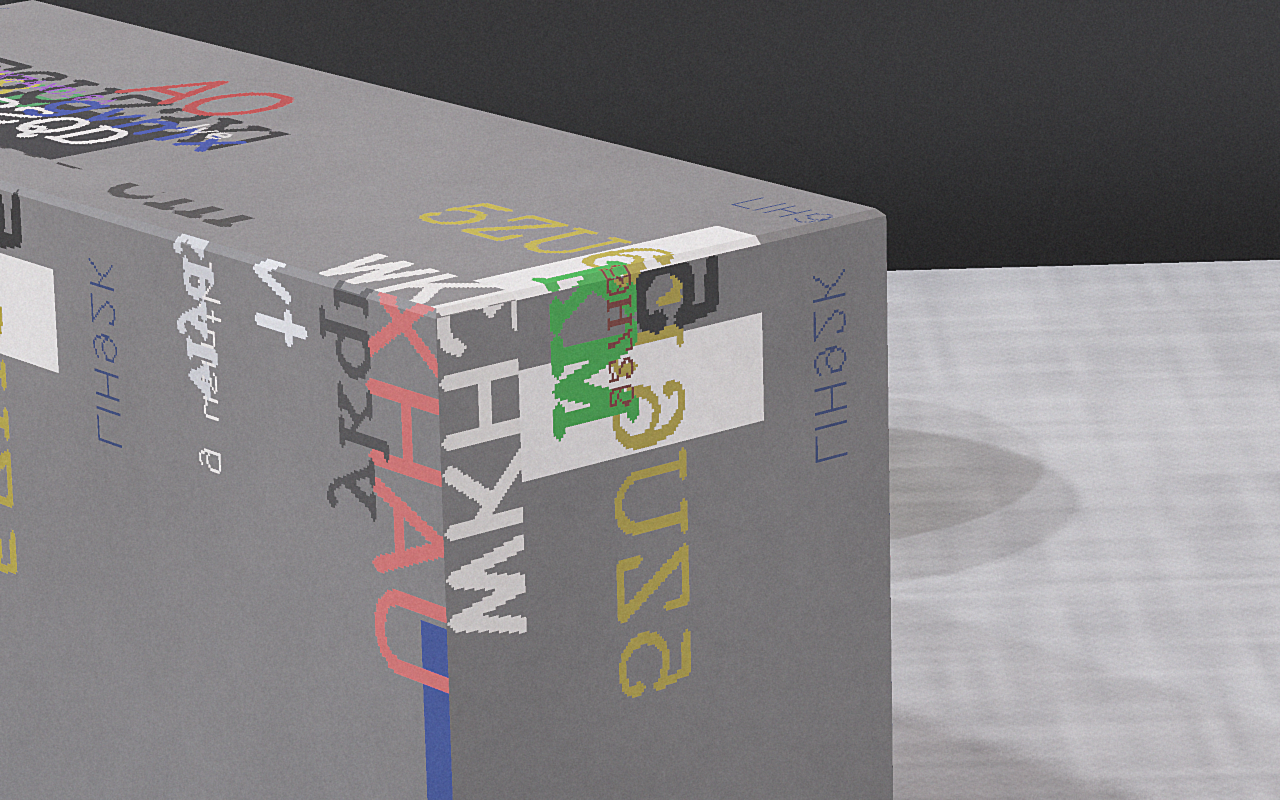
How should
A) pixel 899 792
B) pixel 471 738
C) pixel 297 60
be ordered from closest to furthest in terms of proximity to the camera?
pixel 471 738
pixel 899 792
pixel 297 60

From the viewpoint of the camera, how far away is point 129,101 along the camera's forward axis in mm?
645

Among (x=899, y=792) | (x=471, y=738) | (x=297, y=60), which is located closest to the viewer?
(x=471, y=738)

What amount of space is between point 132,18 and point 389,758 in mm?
424

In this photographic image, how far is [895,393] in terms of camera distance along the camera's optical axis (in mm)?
869

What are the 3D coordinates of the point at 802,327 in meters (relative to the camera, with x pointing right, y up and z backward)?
(0.018, 0.008, -0.579)

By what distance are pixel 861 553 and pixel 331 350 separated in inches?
2.67

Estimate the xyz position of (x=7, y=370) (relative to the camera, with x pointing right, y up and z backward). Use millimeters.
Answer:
(-72, 3, -612)

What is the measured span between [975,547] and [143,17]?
249 mm

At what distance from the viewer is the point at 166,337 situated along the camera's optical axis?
0.585 metres

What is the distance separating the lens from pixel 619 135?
98.0cm

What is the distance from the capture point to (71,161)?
0.614m

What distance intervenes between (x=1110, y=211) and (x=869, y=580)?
402 millimetres

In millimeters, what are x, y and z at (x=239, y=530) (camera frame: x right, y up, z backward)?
(-43, -14, -581)

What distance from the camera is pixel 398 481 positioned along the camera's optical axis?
556 millimetres

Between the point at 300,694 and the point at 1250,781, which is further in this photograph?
the point at 1250,781

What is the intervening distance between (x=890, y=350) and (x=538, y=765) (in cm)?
33.6

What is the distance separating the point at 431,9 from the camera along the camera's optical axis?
973 mm

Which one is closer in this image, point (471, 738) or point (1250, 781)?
point (471, 738)

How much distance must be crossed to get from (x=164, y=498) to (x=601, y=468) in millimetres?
56

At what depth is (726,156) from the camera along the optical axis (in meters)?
0.982

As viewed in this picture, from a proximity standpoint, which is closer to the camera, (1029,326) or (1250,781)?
(1250,781)

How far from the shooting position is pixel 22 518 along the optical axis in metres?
0.615
